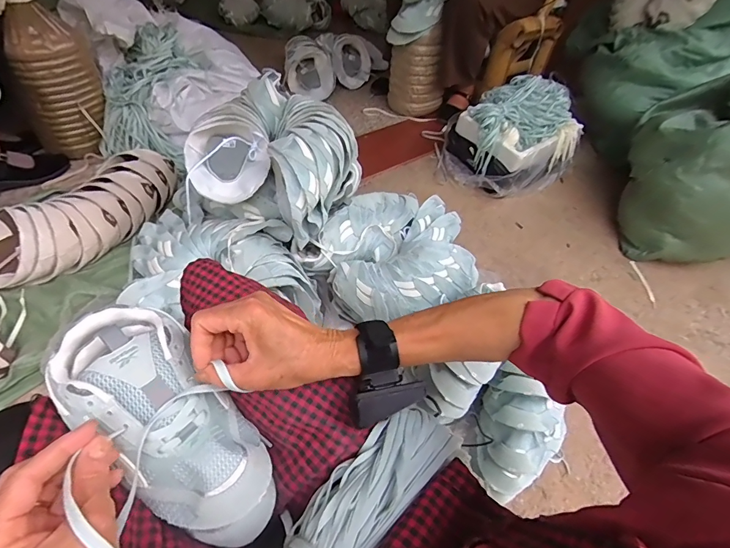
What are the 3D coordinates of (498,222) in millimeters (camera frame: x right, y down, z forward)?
(407, -157, 1175)

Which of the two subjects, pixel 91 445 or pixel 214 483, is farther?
pixel 214 483

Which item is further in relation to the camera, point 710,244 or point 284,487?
point 710,244

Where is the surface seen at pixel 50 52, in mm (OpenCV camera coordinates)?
(-761, -534, 933)

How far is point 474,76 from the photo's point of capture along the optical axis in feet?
4.491

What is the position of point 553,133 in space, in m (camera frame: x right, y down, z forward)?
(0.590, -0.439, 1.207)

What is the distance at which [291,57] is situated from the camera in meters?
1.441

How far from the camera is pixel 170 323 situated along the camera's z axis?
352 mm

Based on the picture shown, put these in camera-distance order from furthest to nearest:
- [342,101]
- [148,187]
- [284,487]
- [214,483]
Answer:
[342,101], [148,187], [284,487], [214,483]

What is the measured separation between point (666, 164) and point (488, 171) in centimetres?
45.4

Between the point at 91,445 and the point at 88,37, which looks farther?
the point at 88,37

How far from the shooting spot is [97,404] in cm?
30.0

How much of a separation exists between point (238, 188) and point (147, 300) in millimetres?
273

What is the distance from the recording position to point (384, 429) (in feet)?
1.215

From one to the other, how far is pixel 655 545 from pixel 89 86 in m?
1.389

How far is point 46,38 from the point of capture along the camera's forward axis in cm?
93.5

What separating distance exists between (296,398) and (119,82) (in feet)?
3.914

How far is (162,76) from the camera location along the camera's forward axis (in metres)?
1.102

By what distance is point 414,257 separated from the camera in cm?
83.7

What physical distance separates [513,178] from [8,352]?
4.105 feet

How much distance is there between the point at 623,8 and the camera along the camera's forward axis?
115.7cm

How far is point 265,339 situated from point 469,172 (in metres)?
1.075

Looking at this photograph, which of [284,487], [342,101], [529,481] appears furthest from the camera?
[342,101]
